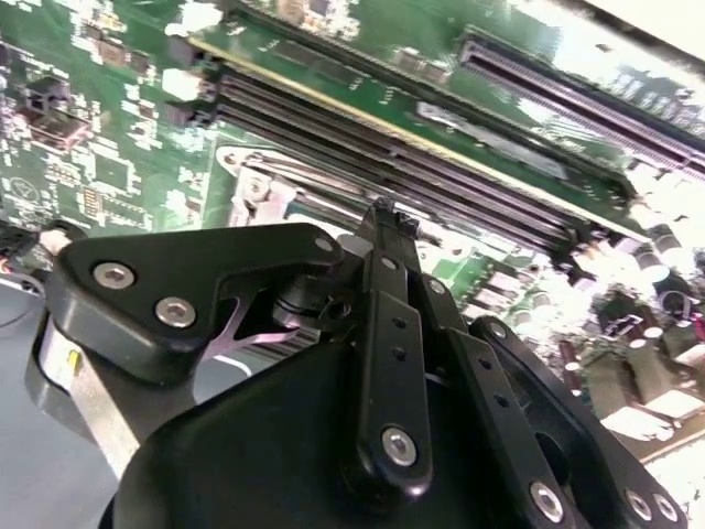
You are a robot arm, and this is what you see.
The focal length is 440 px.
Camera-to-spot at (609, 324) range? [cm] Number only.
17.6

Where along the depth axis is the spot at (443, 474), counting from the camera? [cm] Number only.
7.0

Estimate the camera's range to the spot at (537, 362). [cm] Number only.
11.1

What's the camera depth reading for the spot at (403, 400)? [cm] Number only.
7.1

